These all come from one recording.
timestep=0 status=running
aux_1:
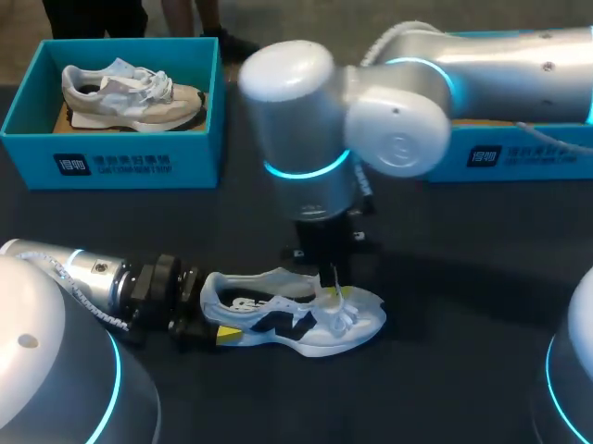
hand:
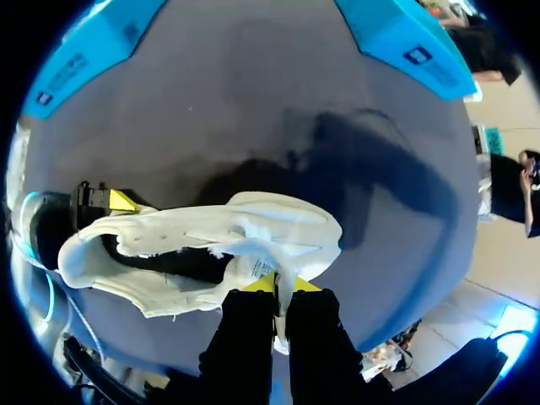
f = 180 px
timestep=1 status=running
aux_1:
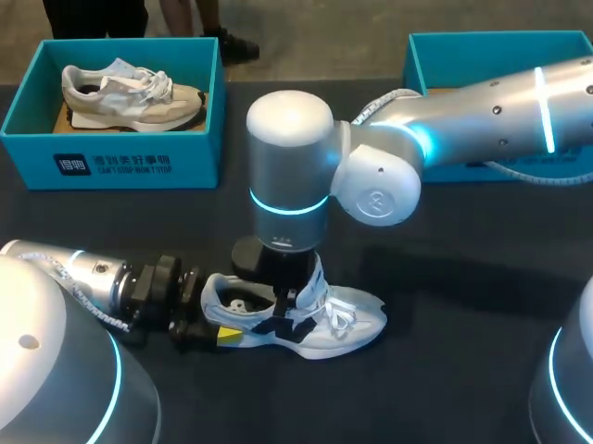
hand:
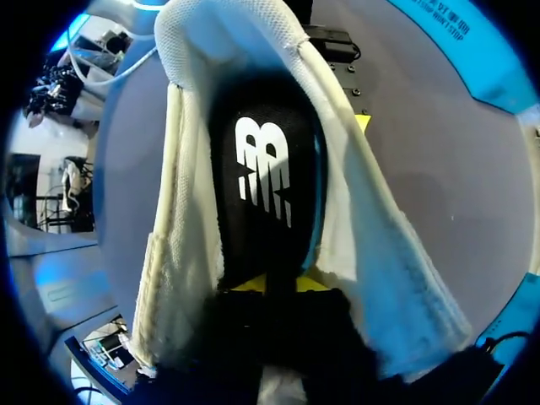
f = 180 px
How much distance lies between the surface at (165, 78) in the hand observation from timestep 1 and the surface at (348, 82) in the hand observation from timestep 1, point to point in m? Roughly 0.234 meters
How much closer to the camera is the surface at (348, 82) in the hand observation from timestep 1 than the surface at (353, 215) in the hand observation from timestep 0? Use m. 0.140 meters
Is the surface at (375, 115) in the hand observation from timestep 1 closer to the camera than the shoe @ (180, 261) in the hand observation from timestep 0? Yes
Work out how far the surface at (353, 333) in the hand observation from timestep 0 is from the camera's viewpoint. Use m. Roughly 0.259 meters
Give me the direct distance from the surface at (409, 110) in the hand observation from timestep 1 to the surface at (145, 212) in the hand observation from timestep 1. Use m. Roughly 0.293 meters
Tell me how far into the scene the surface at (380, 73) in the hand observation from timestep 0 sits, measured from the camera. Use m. Roughly 0.220 meters
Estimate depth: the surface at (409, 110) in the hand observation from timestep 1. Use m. Roughly 0.117 meters
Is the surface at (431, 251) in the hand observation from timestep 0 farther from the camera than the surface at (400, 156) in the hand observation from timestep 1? Yes
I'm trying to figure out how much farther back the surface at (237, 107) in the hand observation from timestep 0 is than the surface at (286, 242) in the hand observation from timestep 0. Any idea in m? Roughly 0.038 meters
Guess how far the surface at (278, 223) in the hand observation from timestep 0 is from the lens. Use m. Roughly 0.149 meters
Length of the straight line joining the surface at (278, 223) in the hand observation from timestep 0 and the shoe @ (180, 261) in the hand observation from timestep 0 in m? Roughly 0.135 meters
